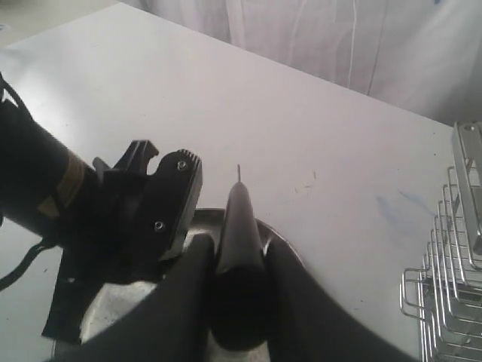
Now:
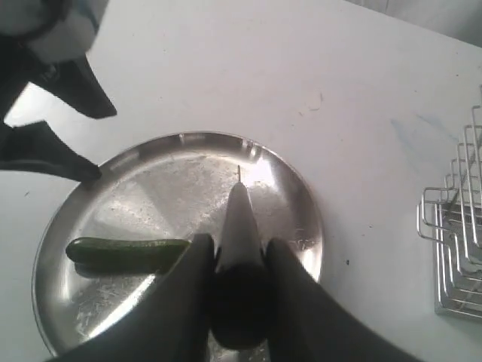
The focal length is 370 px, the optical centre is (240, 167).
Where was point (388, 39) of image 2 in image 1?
[372, 120]
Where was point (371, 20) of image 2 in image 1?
[357, 102]
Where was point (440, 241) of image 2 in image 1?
[422, 319]
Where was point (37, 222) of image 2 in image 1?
hidden
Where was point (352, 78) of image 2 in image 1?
[341, 156]
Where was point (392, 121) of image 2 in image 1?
[377, 198]
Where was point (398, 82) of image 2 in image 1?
[382, 161]
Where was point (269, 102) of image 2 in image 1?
[268, 178]
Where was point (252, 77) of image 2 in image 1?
[252, 155]
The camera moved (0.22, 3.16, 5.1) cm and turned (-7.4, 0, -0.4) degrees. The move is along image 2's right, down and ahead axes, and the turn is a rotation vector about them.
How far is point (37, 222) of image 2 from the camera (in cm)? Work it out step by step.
Same point in image 1: hidden, so can't triangulate
Depth by eye ≈ 39.4 cm
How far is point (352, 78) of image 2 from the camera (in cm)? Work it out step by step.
Same point in image 1: (341, 156)
Lens distortion: small
Corrected for the turn = (341, 156) rotated by (7.4, 0, 0.4) degrees = (342, 108)
Parallax in y = 108 - 78 = 30 px
Pixels from centre = 108 - 167 = -59 px
Depth = (focal length × move down - pixels from centre × move ahead) / parallax = (370 × 3.16 - (-59) × 5.1) / 30 = (1169.2 - (-300.9)) / 30 = 1470.1 / 30 = 49.0 cm
